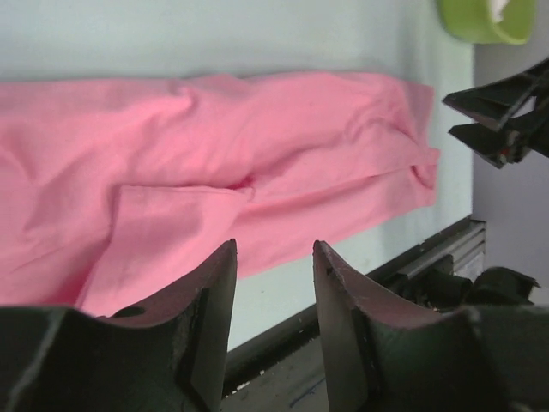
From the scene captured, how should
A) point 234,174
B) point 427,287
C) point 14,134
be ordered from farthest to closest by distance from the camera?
point 427,287 → point 234,174 → point 14,134

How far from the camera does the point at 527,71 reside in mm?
369

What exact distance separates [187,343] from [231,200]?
20.4cm

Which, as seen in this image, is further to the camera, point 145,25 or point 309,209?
point 309,209

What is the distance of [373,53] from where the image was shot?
17.43 inches

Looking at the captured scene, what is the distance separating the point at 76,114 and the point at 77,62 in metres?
0.04

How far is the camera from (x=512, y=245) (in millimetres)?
761

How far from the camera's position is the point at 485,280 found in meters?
0.51

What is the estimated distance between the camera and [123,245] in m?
0.23

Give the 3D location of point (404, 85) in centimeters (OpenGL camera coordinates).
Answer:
(18.4, 17.9, -48.4)

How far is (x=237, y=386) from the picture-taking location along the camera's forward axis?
33.1cm

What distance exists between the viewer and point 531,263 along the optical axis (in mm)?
742

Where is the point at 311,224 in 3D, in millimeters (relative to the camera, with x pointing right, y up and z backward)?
(38, -18, -374)

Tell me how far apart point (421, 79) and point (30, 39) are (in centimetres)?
52.0

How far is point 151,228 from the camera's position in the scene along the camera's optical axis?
0.24 meters

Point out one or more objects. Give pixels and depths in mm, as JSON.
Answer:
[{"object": "pink t-shirt", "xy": [214, 163], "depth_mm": 269}]

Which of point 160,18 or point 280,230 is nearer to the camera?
point 160,18

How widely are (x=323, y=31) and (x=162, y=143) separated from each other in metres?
0.24
